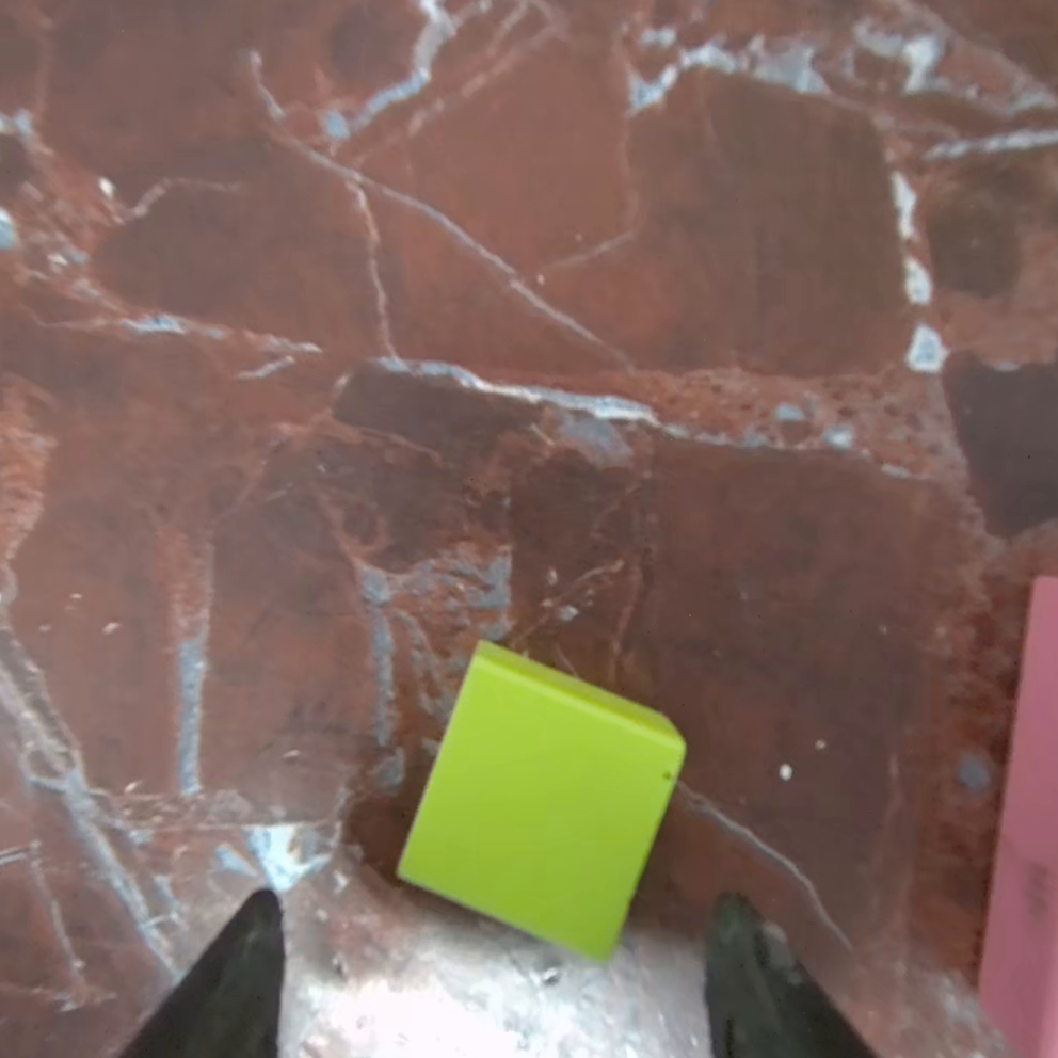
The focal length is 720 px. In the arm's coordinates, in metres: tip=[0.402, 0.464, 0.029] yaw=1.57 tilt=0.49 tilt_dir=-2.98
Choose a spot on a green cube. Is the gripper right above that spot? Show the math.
Green cube: at (543, 800)
Spot straight below the gripper: (482, 912)
Offset right in the image ≈ 0.008 m
Offset up in the image ≈ 0.014 m
Image right, in the arm's axes = (cos(yaw), sin(yaw)) = (cos(1.57), sin(1.57)) = (0.001, 1.000)
Image up, in the arm's axes = (-sin(yaw), cos(yaw)) = (-1.000, 0.001)
Move = offset right × image right + offset up × image up = 0.008 × (0.001, 1.000) + 0.014 × (-1.000, 0.001) = (-0.014, 0.008) m
New position = tip + move = (0.402, 0.464) + (-0.014, 0.008) = (0.388, 0.472) m
Distance to move = √((-0.014)² + 0.008²) = 0.016 m
Lined up (within 0.02 m)? 0.016 < 0.02, so yes
